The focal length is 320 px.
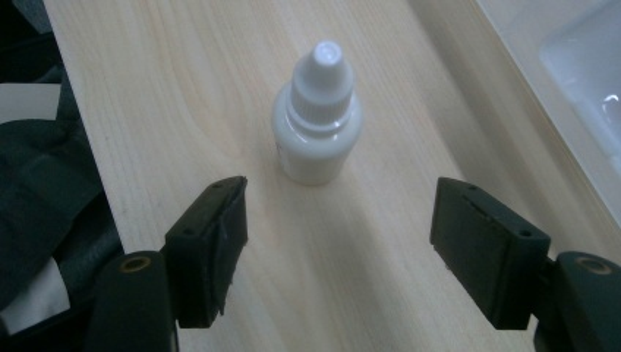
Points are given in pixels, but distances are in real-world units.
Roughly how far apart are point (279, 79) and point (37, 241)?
6.54 inches

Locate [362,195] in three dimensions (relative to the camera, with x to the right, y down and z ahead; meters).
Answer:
(0.025, 0.009, 0.150)

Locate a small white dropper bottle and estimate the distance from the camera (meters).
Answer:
[318,119], 0.090 meters

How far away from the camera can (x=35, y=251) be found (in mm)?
181

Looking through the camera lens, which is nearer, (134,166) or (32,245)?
(134,166)

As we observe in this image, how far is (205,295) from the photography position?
0.226ft

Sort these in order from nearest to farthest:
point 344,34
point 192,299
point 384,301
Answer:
point 192,299 → point 384,301 → point 344,34

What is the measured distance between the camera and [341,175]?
0.497ft

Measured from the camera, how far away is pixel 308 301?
0.140 m

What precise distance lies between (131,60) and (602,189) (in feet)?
0.794

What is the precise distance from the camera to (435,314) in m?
0.142

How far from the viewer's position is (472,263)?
81 mm

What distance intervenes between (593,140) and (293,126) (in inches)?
3.89

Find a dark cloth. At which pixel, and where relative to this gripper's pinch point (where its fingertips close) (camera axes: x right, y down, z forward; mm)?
[46,192], offset (-160, 3, 69)

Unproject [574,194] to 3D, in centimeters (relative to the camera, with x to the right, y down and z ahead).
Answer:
(13.0, 0.9, 15.5)

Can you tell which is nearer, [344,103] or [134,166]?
[344,103]

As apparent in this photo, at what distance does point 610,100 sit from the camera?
0.103 m

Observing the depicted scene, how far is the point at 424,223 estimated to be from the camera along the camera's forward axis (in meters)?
0.149

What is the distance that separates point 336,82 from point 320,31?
3.97 inches
